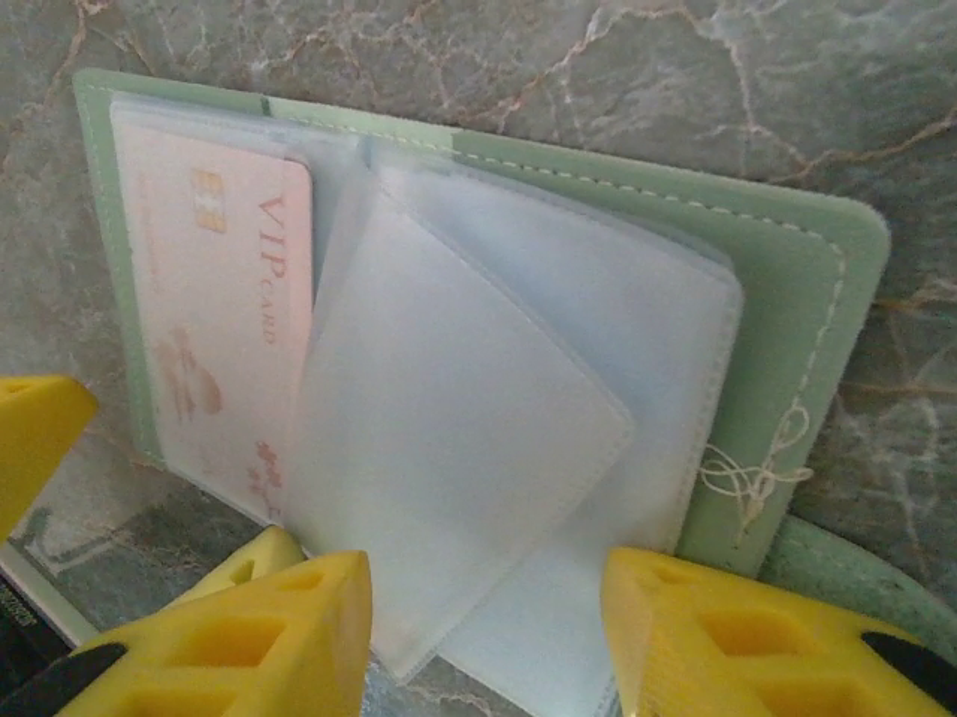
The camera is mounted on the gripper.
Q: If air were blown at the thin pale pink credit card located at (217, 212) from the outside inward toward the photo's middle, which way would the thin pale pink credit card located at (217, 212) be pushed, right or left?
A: Right
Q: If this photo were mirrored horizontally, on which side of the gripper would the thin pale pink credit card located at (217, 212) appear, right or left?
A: Right
